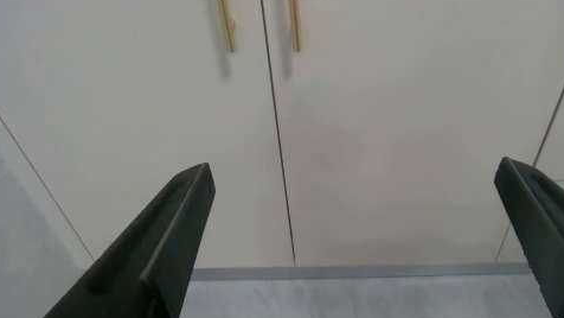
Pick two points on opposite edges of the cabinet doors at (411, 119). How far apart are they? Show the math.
Actual size ≈ 38.7 cm
Edges: (281, 119), (548, 119)
Size in the image = 548 − 281 = 267 px
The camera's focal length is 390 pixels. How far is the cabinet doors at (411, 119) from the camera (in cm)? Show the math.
Distance from the camera = focal length × actual size ÷ size in the image = 390 × 38.7 ÷ 267 = 56.5 cm
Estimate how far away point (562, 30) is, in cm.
47.7
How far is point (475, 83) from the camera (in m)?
0.52
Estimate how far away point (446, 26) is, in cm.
47.0
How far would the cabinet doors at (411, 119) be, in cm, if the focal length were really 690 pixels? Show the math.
Distance from the camera = focal length × actual size ÷ size in the image = 690 × 38.7 ÷ 267 = 100.0 cm
